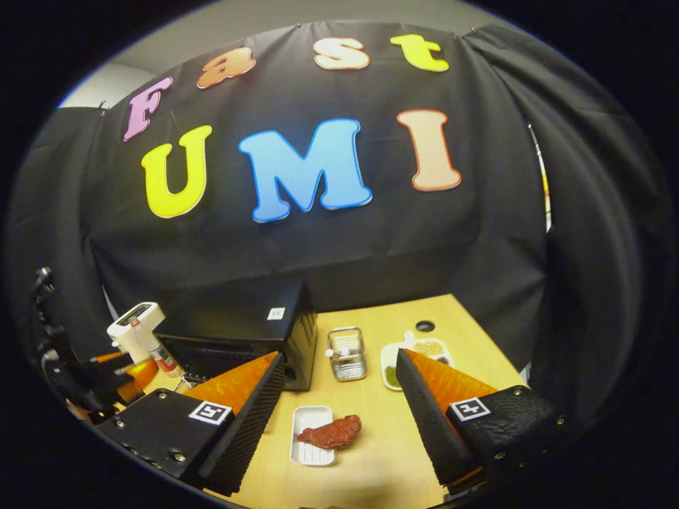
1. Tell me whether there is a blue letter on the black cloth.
Yes, there is a blue letter on the black cloth.
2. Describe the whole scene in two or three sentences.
A fisheye view shows two black and orange gripper fingers reaching over a light wooden table that holds a black oven-like box, a small wire basket, and white trays, one with a reddish-brown piece that looks like meat. Behind the table hangs a black cloth decorated with large colorful letters. A white handheld device and some dark equipment stand at the left.
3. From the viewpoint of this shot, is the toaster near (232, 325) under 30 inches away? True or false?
true
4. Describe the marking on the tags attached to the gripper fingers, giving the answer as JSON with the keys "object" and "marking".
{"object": "tags on the gripper fingers", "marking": "black and white square fiducial pattern"}
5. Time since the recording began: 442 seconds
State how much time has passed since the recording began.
442 seconds have passed since the recording began.
